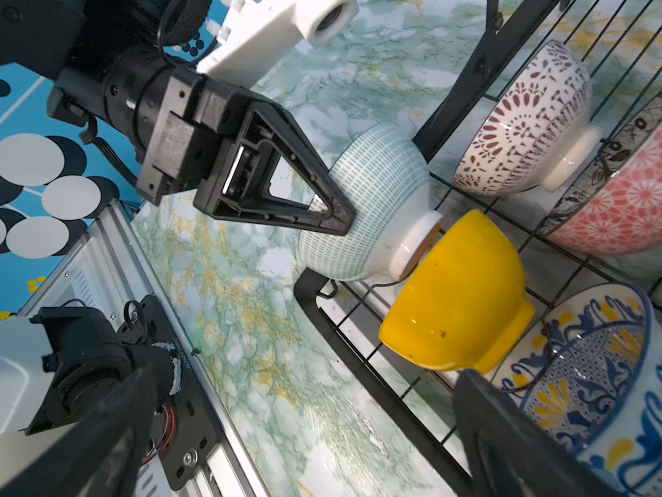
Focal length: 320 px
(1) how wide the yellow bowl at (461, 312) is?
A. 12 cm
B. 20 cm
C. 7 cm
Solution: C. 7 cm
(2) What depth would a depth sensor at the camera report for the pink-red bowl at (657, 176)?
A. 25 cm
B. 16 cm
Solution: B. 16 cm
